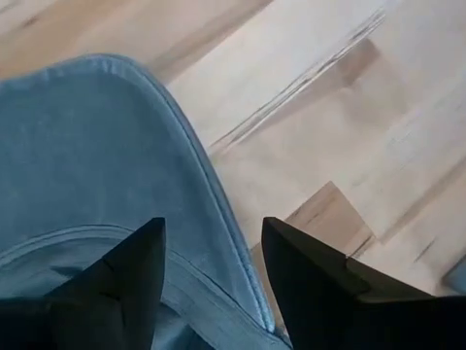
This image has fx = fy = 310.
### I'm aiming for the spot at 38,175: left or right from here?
left

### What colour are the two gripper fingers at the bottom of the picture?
Black

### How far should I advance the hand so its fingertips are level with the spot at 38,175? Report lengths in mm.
40 millimeters

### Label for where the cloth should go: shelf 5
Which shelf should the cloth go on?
Shelf 5

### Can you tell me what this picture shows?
A gripper with two dark fingers is positioned over a blue fabric item with curved edges, lying on a light wooden surface.

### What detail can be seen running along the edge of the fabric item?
A line of stitching follows its hemmed edge.

